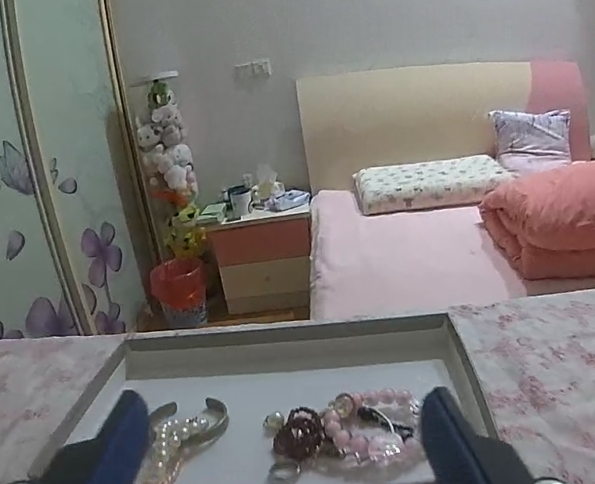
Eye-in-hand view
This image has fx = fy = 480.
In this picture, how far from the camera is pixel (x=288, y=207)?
7.1 feet
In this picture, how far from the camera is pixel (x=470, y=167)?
6.6 feet
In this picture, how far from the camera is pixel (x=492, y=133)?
7.2 feet
